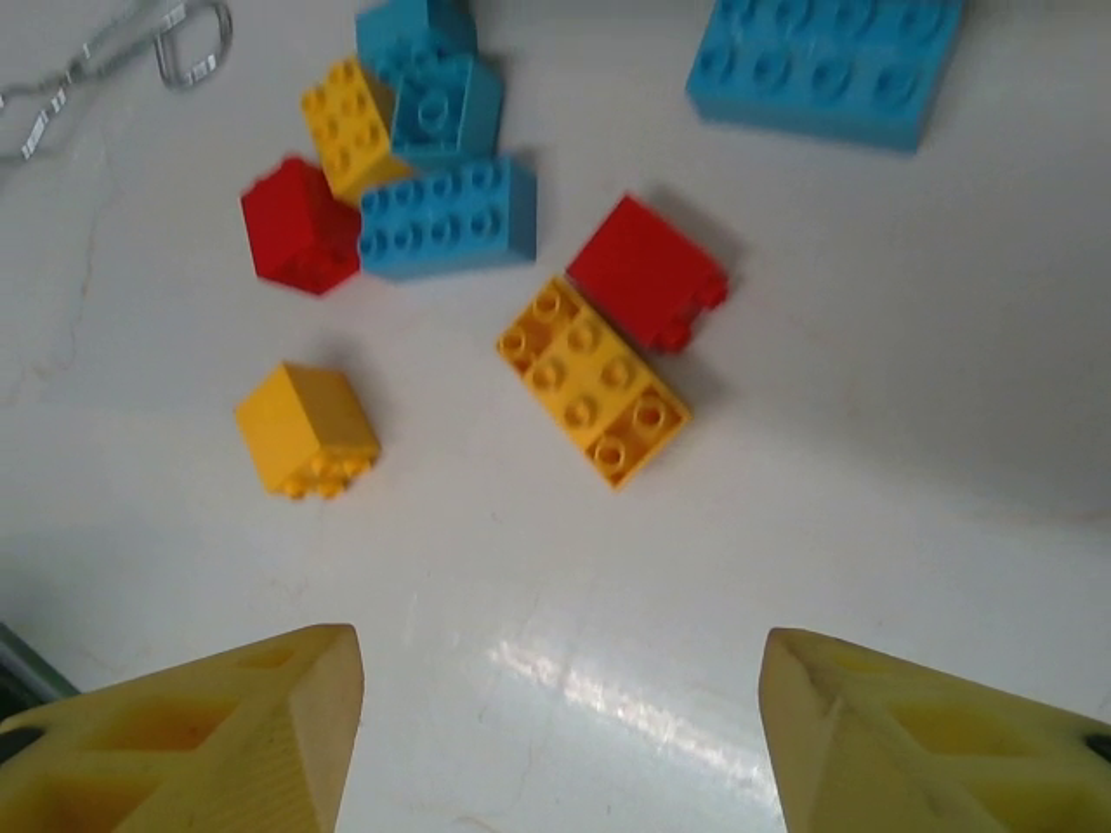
- farther object (the red block at x=643, y=273 | the yellow lego at x=309, y=438): The yellow lego.
- width across the yellow lego at x=309, y=438: 1.6 inches.
- estimated depth of the small yellow block at x=349, y=111: 10.0 inches.
- estimated 3D distance, the yellow lego at x=309, y=438 to the small yellow block at x=349, y=111: 4.8 inches.
